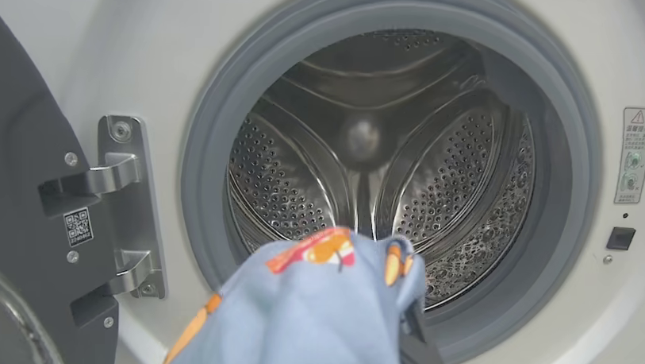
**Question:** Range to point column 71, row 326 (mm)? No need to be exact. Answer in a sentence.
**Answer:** Relative to the camera, point column 71, row 326 sits at a depth of 223 mm.

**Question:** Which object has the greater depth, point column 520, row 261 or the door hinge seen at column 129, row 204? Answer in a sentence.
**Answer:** Looking at point column 520, row 261 and the door hinge seen at column 129, row 204, the one further back is point column 520, row 261.

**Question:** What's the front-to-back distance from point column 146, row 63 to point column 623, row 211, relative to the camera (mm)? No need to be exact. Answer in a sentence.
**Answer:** The distance from the camera to point column 623, row 211 minus the distance to point column 146, row 63 comes out to 51 mm.

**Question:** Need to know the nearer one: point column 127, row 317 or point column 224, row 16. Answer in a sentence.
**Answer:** Of the two, point column 127, row 317 and point column 224, row 16, the one nearest the camera is point column 224, row 16.

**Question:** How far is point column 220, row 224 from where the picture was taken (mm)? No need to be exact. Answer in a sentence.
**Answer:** The distance between the lens and point column 220, row 224 is 283 mm.

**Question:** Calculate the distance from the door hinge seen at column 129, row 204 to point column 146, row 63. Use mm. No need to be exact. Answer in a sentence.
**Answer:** The actual distance between the door hinge seen at column 129, row 204 and point column 146, row 63 is close to 93 mm.

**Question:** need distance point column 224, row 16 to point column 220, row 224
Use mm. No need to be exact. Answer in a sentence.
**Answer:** Taking depth into account, point column 224, row 16 and point column 220, row 224 are 134 mm apart.

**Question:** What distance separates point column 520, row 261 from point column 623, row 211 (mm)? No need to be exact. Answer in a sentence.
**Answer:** Measured in 3D, the distance from point column 520, row 261 to point column 623, row 211 is 97 mm.

